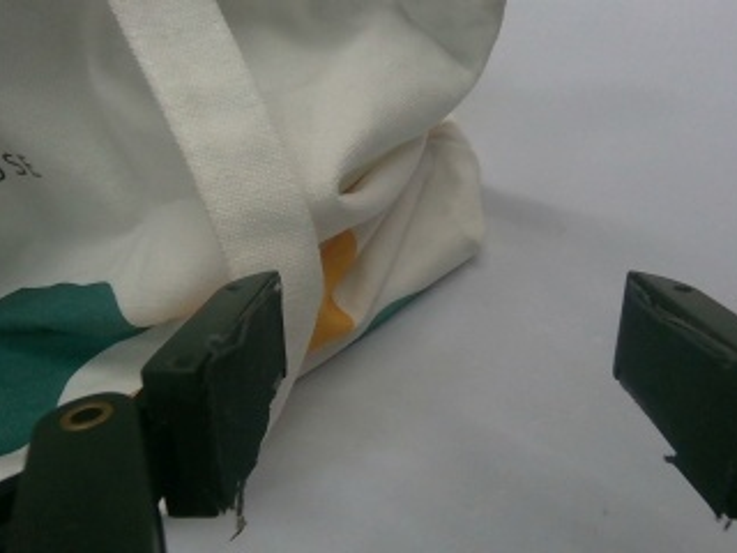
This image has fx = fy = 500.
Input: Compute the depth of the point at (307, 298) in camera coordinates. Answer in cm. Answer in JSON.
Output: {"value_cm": 12.7}
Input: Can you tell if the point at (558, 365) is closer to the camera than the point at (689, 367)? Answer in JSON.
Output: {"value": false}
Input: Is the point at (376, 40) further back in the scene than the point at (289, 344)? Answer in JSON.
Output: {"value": true}
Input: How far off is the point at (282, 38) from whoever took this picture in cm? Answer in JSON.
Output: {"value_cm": 16.6}
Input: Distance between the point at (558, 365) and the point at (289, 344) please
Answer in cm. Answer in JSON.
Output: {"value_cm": 10.0}
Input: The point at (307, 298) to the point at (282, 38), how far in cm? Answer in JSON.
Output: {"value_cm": 9.3}
